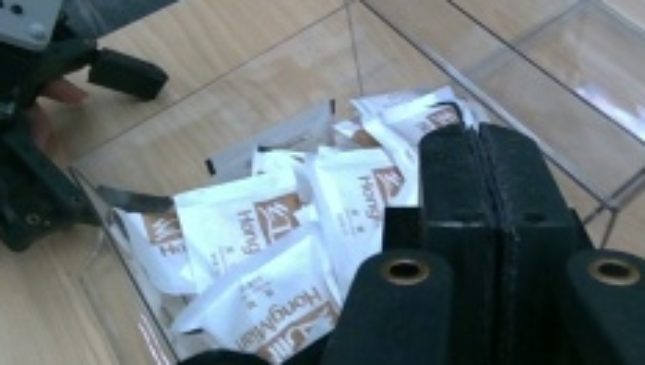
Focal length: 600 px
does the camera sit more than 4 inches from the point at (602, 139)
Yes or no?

yes

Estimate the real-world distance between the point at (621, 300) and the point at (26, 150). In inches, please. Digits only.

11.3

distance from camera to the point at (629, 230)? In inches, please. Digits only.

8.2

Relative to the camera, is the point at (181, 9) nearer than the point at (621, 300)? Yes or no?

no

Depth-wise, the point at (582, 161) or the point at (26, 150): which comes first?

point at (582, 161)

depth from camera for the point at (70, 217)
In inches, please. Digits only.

11.6

